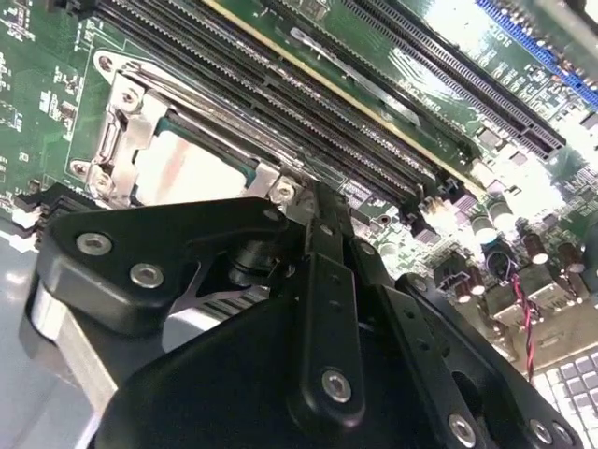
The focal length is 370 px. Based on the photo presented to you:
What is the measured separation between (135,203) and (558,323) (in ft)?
0.651

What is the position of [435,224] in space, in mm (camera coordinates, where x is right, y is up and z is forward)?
(53, -1, 141)

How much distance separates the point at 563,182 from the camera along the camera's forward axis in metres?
0.142

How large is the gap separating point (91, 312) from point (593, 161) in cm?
16.7

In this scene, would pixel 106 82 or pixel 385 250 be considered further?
pixel 385 250

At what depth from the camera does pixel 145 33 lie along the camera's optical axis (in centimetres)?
12.6

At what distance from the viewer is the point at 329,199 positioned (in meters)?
0.147

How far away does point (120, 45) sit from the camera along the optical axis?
13.3 centimetres

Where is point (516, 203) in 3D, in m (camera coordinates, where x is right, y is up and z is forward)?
(0.090, 0.008, 0.151)

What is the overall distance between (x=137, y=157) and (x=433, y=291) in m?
0.127

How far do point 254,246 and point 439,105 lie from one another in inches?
3.25

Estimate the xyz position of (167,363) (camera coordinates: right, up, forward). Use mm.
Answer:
(-22, -23, 61)

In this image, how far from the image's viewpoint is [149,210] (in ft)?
0.287

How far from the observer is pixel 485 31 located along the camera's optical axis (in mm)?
114

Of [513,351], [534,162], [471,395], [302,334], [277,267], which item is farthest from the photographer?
[513,351]

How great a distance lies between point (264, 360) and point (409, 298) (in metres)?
0.046

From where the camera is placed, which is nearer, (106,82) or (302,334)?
(302,334)

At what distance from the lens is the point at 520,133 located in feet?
0.399

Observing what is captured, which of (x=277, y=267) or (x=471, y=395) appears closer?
(x=471, y=395)

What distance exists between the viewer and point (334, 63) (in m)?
0.121

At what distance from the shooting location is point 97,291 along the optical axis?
0.213ft

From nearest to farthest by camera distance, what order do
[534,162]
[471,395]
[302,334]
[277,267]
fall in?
[302,334], [471,395], [277,267], [534,162]
